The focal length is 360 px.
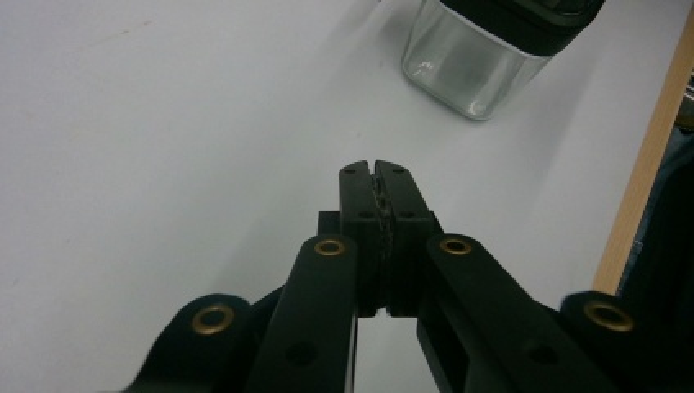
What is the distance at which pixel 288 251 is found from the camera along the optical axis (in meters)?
0.193

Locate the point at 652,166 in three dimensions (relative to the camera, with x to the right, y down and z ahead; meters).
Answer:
(0.199, -0.020, 0.230)

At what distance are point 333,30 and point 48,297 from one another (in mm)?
223

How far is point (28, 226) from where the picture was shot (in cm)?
18.5

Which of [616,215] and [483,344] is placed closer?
[483,344]

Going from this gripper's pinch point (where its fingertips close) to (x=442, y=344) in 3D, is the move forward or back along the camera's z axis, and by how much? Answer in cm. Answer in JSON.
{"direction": "back", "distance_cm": 3.9}

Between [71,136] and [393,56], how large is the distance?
7.89 inches

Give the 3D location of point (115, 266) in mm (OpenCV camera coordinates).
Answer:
(-120, 36, 183)

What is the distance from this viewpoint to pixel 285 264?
19.1cm

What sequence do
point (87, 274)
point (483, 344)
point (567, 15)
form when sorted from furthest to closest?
point (87, 274), point (567, 15), point (483, 344)

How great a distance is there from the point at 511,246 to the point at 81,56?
11.15 inches

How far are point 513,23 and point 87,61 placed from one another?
0.239 m

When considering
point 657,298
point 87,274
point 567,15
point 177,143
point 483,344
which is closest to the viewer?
point 483,344

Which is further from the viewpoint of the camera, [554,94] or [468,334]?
[554,94]

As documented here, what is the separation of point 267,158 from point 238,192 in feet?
0.086

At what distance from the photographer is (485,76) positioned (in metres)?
0.189

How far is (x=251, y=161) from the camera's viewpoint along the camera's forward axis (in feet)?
0.676

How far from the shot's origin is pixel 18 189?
0.190 metres

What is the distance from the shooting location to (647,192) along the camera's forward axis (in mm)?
224

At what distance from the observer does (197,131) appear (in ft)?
0.684

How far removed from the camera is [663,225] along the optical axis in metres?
0.254

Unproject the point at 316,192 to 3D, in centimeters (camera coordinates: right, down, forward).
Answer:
(-1.7, -0.3, 20.4)

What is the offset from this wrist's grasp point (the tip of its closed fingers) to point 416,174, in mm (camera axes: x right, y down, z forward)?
(32, -15, 101)

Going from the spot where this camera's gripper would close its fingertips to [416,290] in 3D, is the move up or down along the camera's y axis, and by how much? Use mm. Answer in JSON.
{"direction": "down", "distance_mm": 20}

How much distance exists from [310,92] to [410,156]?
7.4 centimetres

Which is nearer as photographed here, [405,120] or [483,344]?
[483,344]

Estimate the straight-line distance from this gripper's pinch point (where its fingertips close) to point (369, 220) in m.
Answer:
0.030
